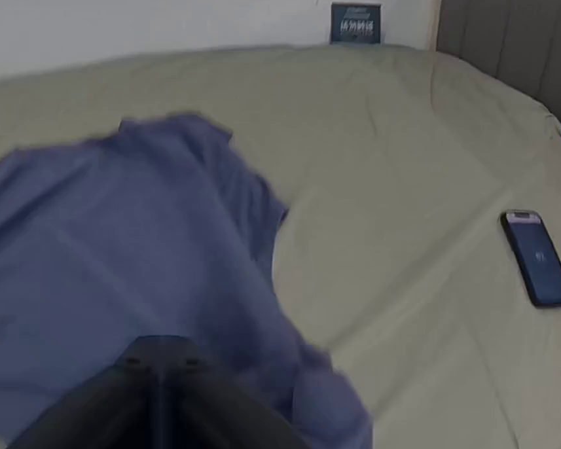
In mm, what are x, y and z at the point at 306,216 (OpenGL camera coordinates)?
(32, 9, -462)

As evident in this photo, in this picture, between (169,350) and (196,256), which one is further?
(196,256)

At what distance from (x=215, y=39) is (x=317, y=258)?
867 millimetres

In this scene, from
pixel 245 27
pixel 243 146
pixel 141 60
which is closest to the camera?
pixel 243 146

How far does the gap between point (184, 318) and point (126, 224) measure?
149mm

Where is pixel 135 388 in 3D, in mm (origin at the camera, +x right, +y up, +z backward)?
(-32, -41, -80)

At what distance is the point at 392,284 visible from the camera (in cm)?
39.8

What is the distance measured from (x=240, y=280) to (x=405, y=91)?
0.62m

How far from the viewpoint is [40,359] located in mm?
278

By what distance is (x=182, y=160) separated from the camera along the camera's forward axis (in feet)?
1.55

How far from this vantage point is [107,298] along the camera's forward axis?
13.27 inches

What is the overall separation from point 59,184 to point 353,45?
0.95m

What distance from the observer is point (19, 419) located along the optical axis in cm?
22.5

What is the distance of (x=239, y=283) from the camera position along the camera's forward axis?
13.85 inches

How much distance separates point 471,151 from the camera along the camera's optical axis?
59.7 centimetres

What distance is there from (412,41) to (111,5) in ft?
3.29

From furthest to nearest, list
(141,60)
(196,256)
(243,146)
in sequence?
(141,60)
(243,146)
(196,256)

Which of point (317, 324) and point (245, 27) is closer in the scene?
point (317, 324)

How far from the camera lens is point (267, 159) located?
54.5cm

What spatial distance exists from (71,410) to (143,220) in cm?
37.9

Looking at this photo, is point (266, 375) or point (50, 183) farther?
point (50, 183)

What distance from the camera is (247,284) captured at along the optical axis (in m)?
0.35

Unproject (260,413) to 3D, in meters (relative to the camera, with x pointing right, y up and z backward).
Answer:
(-0.002, -0.041, -0.075)
